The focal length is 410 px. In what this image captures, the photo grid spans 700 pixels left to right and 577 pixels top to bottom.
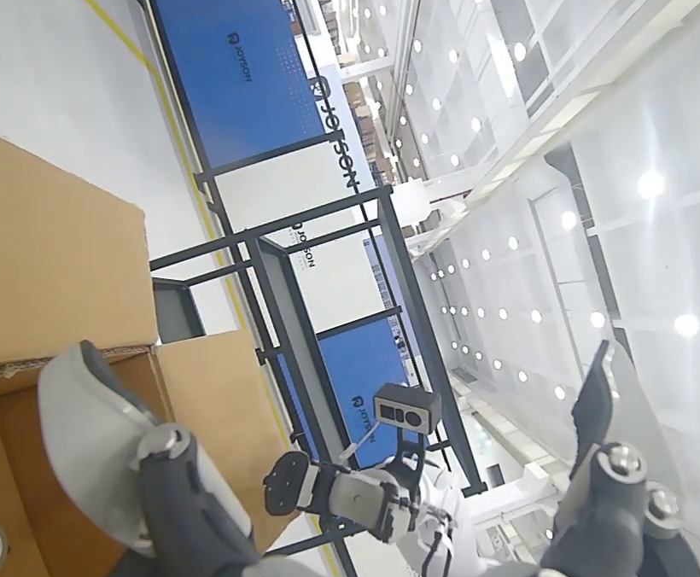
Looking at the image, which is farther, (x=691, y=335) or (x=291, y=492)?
(x=691, y=335)

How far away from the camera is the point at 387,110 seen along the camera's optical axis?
17.690ft

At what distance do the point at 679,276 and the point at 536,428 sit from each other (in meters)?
3.288

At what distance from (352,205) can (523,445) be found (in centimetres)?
626.7

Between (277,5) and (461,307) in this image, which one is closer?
(277,5)

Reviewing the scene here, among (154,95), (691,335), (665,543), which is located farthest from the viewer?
(691,335)

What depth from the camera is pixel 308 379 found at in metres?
1.048

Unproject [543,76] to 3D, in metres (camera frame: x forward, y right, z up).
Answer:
(4.781, 2.289, 2.534)

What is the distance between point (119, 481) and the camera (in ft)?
0.264

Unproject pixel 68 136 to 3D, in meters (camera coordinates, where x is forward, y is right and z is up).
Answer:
(1.828, -1.158, 0.627)

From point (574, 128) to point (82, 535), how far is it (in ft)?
19.172

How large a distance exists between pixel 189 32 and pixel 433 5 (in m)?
3.120

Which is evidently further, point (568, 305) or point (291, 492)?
point (568, 305)

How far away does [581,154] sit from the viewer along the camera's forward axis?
4.858 metres

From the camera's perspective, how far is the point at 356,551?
2.953m

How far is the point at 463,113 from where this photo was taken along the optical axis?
5.386 m

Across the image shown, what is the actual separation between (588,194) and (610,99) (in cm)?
106.4

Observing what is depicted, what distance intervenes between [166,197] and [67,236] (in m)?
2.563

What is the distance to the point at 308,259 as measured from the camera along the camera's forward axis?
125.34 inches

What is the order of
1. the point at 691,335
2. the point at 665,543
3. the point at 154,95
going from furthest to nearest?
1. the point at 691,335
2. the point at 154,95
3. the point at 665,543

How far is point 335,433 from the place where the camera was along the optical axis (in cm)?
117.9

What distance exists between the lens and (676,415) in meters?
4.238

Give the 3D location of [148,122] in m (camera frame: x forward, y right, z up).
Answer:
(2.712, -1.233, 1.014)
